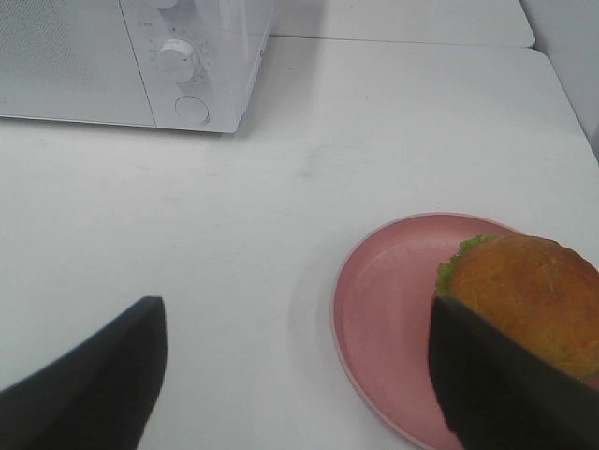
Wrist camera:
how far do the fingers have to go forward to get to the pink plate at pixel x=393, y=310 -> 22.2 centimeters
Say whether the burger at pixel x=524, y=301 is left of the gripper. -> No
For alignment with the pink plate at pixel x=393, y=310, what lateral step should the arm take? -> 8.0 centimeters to the right
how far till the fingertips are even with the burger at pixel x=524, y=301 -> 14.1 centimeters
